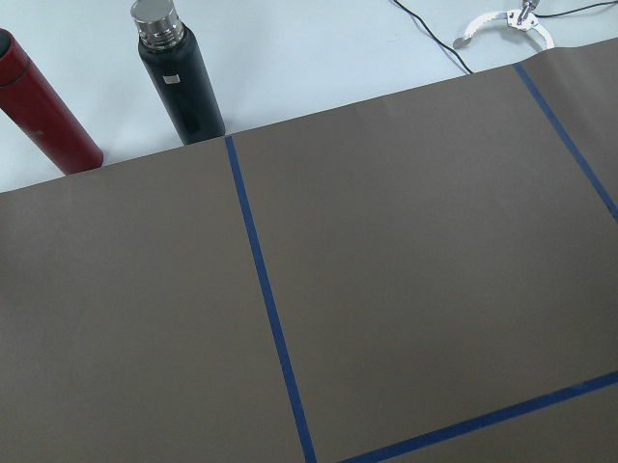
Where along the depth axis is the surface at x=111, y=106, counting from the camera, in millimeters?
662 mm
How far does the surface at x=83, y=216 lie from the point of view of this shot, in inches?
20.6 in
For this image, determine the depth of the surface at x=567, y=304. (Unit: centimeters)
46.2 cm
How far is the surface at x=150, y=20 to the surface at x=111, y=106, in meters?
0.211 m
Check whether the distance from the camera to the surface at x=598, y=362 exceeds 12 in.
yes
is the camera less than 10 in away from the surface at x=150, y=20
no
